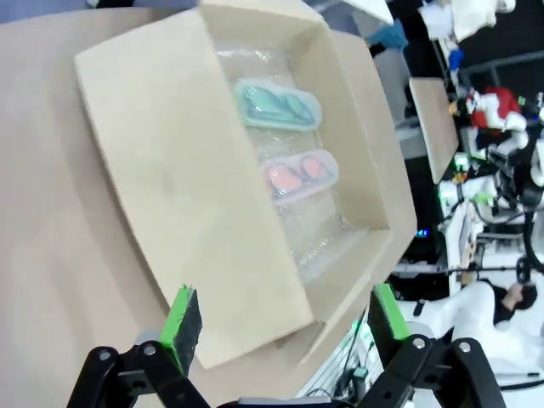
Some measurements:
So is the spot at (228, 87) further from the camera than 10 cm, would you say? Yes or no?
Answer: Yes
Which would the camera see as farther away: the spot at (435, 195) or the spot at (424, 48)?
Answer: The spot at (424, 48)
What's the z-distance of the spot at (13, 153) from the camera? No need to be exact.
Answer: 20 cm
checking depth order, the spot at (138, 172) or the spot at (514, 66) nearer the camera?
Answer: The spot at (138, 172)
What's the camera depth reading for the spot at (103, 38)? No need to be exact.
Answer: 27 cm
